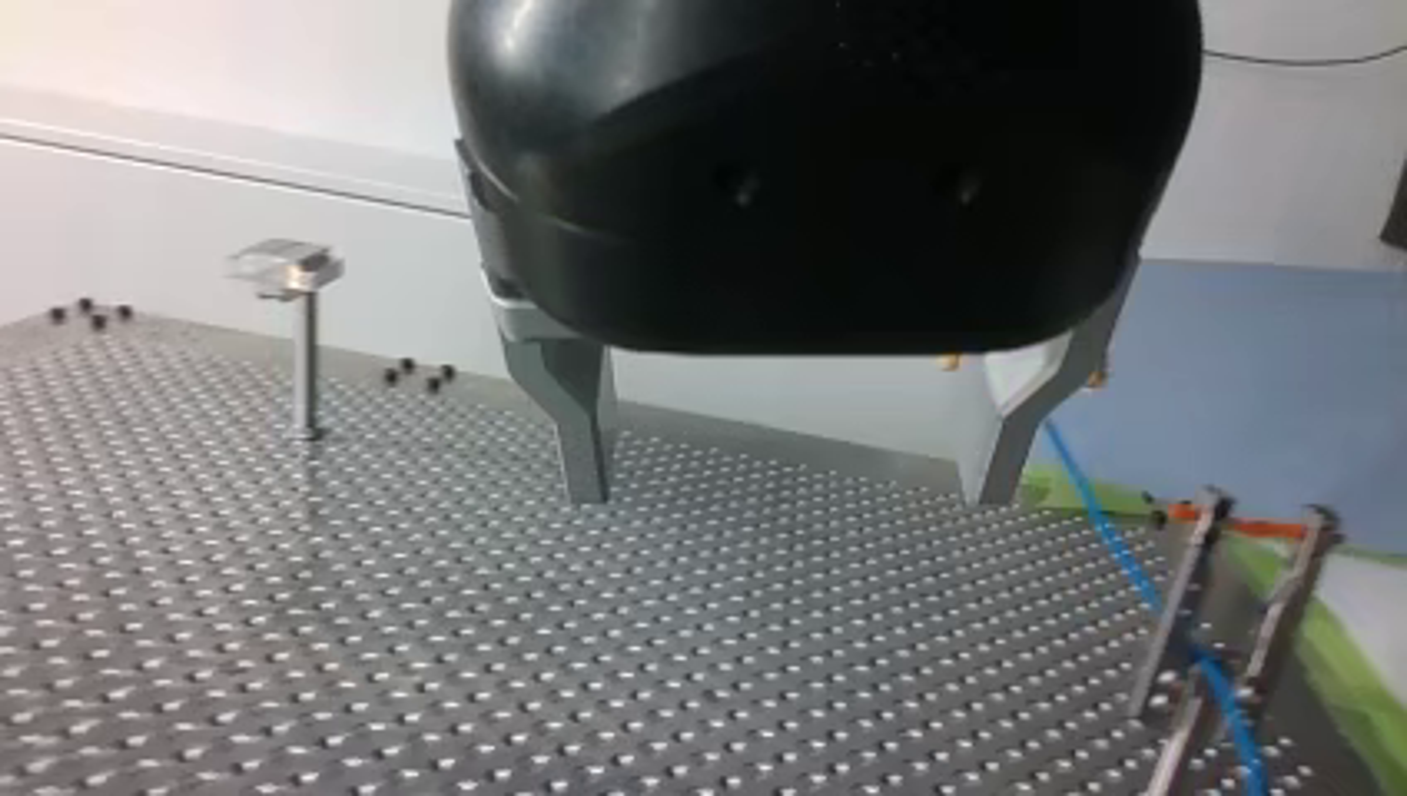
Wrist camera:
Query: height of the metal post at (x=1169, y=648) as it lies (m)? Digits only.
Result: 0.167
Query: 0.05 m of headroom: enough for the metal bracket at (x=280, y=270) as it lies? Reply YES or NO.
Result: NO
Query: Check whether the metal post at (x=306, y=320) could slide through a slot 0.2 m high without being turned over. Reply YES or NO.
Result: YES
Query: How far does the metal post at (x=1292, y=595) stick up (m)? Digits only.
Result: 0.168
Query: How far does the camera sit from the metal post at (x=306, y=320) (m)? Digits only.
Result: 0.562
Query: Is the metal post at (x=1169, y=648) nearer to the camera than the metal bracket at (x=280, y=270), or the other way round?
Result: metal post
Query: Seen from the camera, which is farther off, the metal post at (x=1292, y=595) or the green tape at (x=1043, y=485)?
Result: green tape
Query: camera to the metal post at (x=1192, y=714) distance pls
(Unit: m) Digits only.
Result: 0.255
